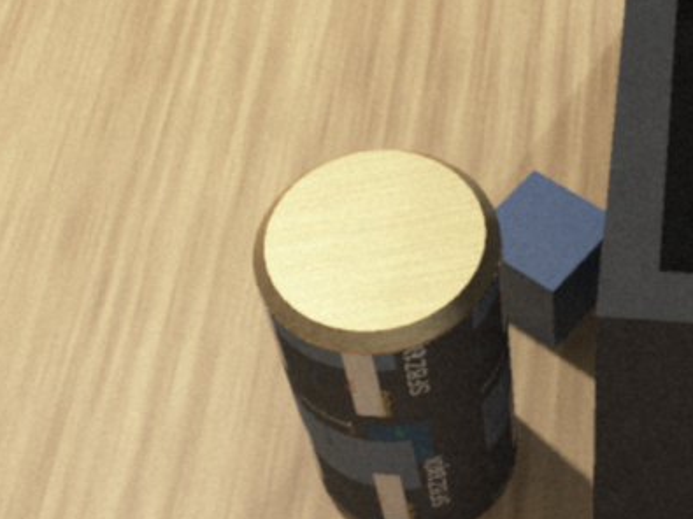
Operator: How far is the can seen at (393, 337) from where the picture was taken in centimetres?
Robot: Roughly 36.2cm
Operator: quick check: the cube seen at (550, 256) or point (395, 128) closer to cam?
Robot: The cube seen at (550, 256)
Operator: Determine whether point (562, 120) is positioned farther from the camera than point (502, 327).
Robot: Yes
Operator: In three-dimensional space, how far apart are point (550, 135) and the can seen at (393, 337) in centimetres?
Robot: Roughly 20.7cm
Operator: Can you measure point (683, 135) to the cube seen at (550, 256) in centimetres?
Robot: Roughly 9.6cm
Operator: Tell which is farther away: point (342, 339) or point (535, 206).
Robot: Point (535, 206)
